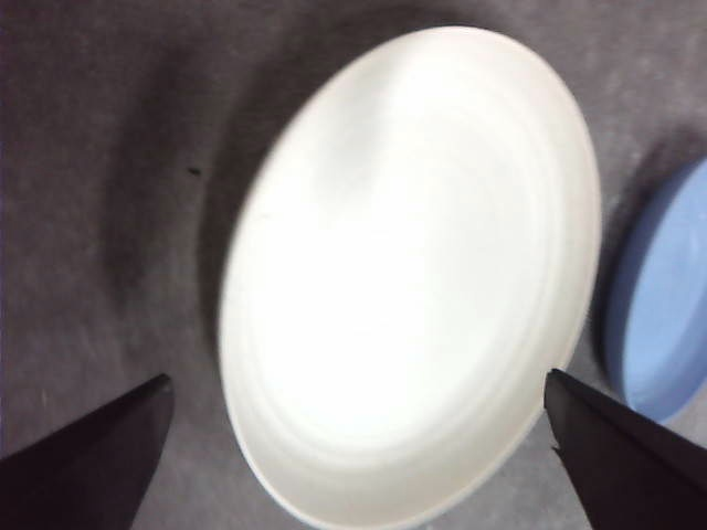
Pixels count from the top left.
- the empty round cream matte plate at <414, 277> range from camera: 0.225 meters
- distance, fingertips to the empty glossy blue plate at <663, 309>: 0.329 meters
- the empty round cream matte plate at <414, 277> side relative to gripper (left/right): Right
